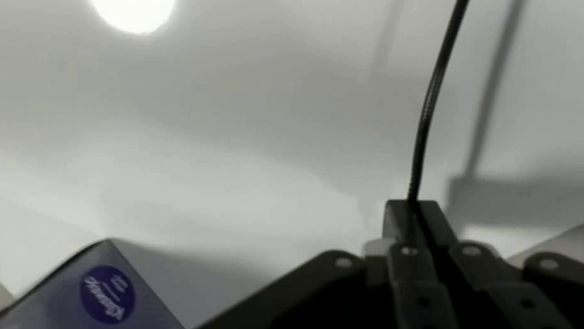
Prompt: How big is the depth gap between the surface at (270, 42) and the surface at (466, 275), in millimetres?
Response: 76 millimetres.

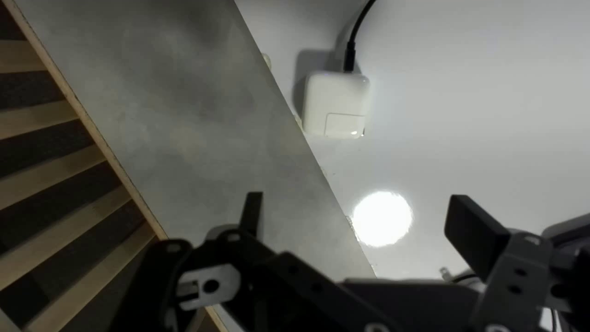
Prompt: How big is the depth gap between the surface at (138, 239) and the surface at (373, 275), in millimetres?
Response: 118 millimetres.

